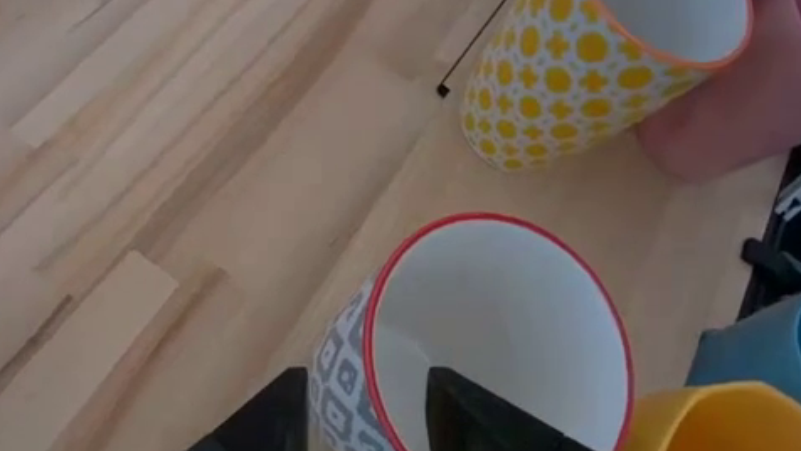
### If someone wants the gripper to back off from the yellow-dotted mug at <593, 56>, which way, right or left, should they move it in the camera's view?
left

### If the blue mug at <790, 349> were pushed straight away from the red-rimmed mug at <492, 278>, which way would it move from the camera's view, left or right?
right

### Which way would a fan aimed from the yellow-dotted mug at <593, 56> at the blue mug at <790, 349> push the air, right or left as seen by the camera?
right

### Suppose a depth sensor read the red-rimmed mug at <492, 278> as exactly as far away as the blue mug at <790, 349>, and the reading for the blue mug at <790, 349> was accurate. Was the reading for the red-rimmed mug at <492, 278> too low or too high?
too high

